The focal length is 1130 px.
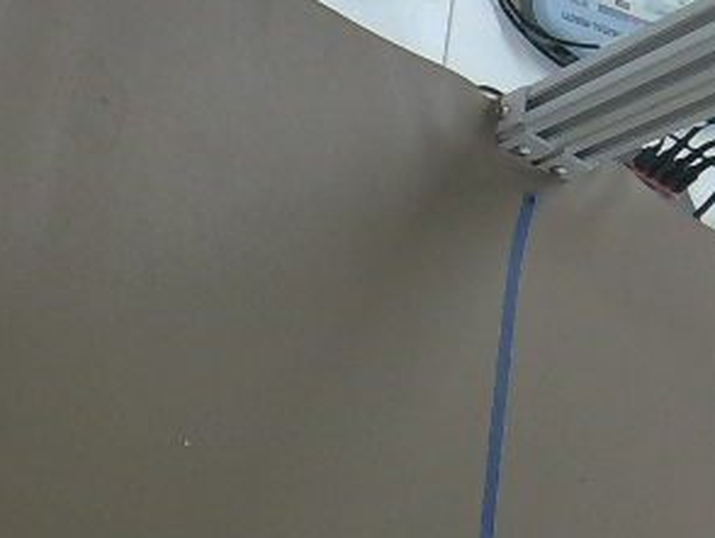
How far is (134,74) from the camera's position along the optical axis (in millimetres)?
565

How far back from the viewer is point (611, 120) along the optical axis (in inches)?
26.35

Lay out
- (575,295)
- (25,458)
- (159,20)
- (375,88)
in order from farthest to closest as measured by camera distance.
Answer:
(575,295)
(375,88)
(159,20)
(25,458)

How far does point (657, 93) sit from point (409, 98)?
5.30 inches

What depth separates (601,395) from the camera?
71.9cm

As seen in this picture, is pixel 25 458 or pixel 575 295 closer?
pixel 25 458

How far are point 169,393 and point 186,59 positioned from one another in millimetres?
174

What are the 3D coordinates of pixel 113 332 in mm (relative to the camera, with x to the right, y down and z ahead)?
(-115, 29, 522)

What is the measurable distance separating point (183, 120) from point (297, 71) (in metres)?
0.083

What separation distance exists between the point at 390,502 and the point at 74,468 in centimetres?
18.3

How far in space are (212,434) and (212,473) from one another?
1.9 centimetres

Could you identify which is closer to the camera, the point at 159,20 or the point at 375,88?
the point at 159,20

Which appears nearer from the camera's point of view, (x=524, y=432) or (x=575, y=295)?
(x=524, y=432)

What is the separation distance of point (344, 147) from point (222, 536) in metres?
0.229

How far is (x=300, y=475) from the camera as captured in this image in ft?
1.863

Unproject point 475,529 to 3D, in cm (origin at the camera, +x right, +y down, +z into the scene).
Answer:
(6.6, 14.5, 63.1)

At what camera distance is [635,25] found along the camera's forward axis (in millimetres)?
945

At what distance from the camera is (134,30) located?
22.47 inches

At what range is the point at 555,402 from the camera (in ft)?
2.276

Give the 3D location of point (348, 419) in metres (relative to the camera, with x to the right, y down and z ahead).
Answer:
(-0.004, 0.080, 0.596)

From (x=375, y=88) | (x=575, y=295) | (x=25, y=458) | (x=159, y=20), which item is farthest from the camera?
(x=575, y=295)

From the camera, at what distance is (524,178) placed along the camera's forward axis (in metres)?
0.719

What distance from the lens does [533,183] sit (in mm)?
724
